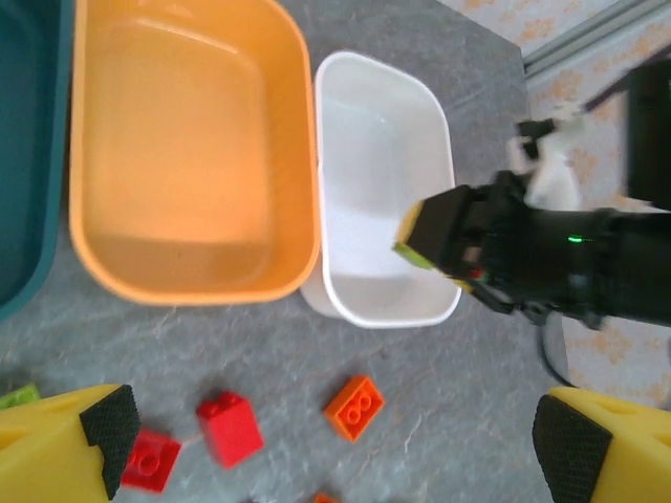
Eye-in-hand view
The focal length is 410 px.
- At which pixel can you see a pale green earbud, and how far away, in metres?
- No pale green earbud in view, so I can't say.
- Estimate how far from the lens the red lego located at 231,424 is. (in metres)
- Somewhere near 0.289 metres.
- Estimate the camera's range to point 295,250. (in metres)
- It's roughly 0.329 metres from the lens.
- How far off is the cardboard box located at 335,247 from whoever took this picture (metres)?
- I can't spot any cardboard box.
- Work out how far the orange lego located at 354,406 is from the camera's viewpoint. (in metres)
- It's about 0.362 metres away.
